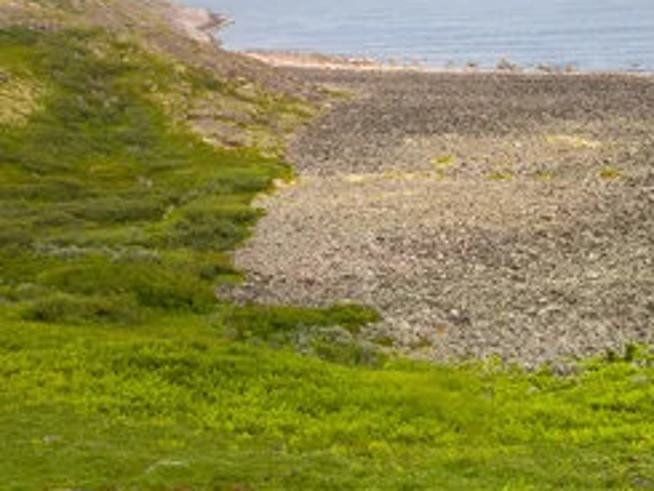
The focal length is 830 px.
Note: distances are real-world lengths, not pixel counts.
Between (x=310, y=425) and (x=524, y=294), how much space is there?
17110 mm

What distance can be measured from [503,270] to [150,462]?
83.7 ft

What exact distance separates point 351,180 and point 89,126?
951 inches

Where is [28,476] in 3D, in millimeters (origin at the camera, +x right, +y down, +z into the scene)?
(-5557, 4437, 16840)

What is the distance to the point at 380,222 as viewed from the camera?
5127 cm

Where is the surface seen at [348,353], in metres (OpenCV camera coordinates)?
(0.82, 3.84, 29.51)

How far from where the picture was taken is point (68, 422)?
21990 millimetres

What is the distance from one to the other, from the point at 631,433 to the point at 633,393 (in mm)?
3063

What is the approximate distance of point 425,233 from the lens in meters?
48.2

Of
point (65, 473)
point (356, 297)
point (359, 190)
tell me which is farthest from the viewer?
point (359, 190)

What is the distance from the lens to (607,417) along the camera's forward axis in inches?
825

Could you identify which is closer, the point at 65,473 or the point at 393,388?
the point at 65,473

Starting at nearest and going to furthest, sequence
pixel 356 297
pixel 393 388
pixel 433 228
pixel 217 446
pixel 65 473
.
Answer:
pixel 65 473
pixel 217 446
pixel 393 388
pixel 356 297
pixel 433 228

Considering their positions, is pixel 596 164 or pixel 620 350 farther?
pixel 596 164

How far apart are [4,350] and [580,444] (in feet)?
60.0

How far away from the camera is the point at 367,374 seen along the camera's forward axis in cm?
2624

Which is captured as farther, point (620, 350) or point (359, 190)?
point (359, 190)

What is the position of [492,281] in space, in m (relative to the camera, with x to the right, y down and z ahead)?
(7.84, 1.70, 38.60)

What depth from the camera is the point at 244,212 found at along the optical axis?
53509 millimetres

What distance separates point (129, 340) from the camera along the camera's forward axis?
29.1 metres

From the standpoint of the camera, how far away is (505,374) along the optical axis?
2713 cm

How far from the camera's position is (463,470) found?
17282 millimetres

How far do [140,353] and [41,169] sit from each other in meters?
38.7
